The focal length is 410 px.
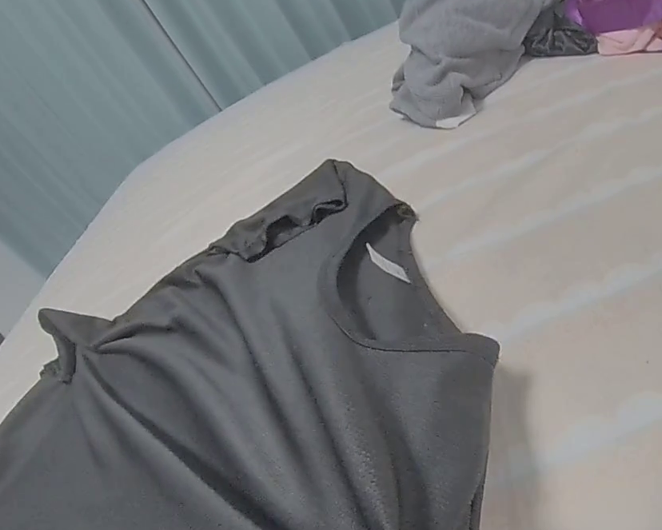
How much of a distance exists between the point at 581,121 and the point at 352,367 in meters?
0.297

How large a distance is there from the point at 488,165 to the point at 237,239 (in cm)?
24.6

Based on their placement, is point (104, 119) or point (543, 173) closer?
point (543, 173)

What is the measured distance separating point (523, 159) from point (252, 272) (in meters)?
0.244

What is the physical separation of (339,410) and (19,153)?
2360 millimetres

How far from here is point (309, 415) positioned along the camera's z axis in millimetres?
204

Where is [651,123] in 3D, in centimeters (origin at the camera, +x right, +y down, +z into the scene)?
(25.3, -12.6, 27.5)

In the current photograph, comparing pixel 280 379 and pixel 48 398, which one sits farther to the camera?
pixel 48 398

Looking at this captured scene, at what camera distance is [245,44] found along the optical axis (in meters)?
1.526

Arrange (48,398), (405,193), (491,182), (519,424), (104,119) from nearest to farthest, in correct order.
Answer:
1. (519,424)
2. (491,182)
3. (405,193)
4. (48,398)
5. (104,119)

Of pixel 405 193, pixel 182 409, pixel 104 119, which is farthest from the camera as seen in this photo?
pixel 104 119

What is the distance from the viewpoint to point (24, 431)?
1.336 feet

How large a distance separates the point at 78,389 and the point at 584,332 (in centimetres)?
44.9

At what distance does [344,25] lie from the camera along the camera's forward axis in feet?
4.806

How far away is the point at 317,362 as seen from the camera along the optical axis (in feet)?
0.736

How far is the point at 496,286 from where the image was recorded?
9.33 inches

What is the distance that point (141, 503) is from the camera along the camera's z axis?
8.93 inches

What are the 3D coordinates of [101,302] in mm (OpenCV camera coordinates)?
(-351, 47, 595)

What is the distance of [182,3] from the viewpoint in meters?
1.431

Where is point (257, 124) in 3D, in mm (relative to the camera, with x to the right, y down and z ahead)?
(-160, -305, 895)

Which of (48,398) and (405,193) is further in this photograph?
(48,398)

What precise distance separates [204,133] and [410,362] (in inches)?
47.35

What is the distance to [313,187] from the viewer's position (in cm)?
43.1
